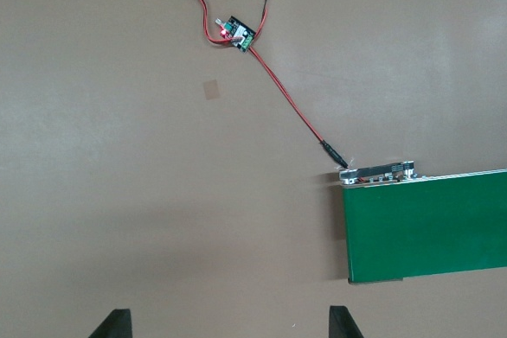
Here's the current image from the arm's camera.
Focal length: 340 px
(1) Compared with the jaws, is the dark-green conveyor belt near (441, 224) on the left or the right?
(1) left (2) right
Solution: 2
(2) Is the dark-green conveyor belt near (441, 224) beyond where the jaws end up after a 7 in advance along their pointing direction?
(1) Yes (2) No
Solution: 1
